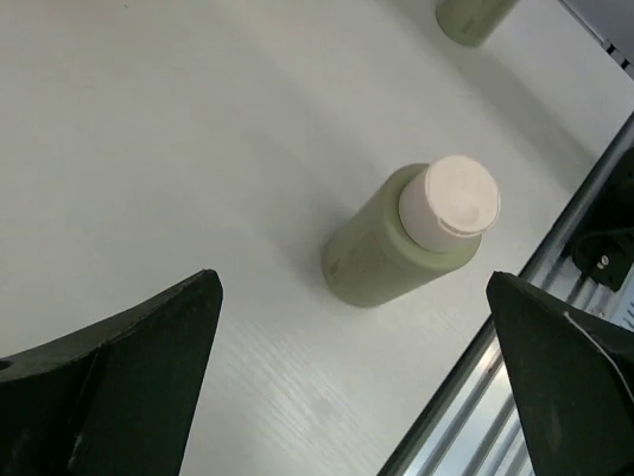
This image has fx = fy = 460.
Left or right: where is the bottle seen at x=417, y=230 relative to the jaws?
Right
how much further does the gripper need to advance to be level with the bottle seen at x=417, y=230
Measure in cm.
7.9 centimetres
